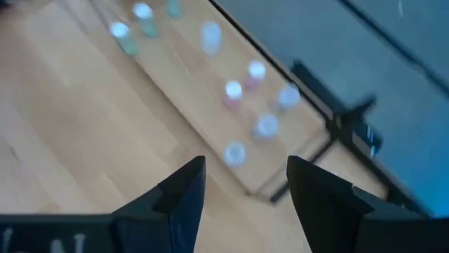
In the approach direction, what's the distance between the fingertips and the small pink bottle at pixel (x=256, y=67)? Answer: 29.0 centimeters along the approach axis.
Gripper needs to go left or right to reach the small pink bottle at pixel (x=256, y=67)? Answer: Right, I think.
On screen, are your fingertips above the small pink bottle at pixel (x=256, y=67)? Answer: No.
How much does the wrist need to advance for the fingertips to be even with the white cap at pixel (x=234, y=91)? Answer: Roughly 26.6 centimeters.
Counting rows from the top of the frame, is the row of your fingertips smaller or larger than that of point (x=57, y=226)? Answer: The row number is smaller for the fingertips.
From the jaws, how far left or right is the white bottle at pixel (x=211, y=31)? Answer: Probably 3.4 centimeters left.
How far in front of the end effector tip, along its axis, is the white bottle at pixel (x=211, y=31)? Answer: Approximately 32.8 centimeters.
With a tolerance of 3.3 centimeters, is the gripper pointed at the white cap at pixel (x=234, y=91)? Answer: Yes
